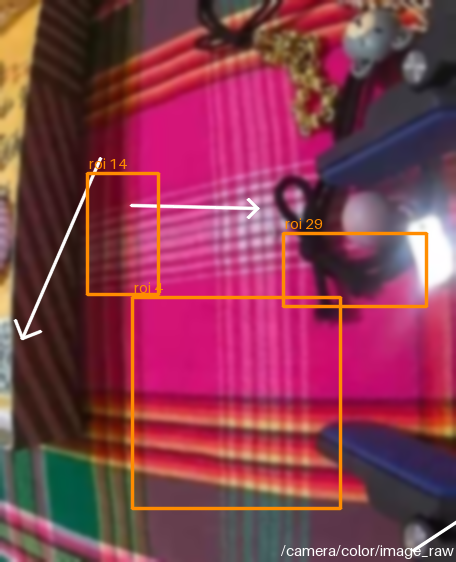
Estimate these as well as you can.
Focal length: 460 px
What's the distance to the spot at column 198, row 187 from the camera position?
158 mm
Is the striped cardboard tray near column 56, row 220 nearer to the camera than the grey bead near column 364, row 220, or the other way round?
the grey bead
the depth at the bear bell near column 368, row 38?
115 mm
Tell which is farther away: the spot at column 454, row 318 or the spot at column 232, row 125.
the spot at column 232, row 125
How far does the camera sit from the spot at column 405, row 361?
117 mm
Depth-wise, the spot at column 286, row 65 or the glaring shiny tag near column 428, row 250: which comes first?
the glaring shiny tag near column 428, row 250
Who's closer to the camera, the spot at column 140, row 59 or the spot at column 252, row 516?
the spot at column 252, row 516
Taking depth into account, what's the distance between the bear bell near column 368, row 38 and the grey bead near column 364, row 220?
55 mm
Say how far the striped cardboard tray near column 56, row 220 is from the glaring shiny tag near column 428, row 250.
137 mm
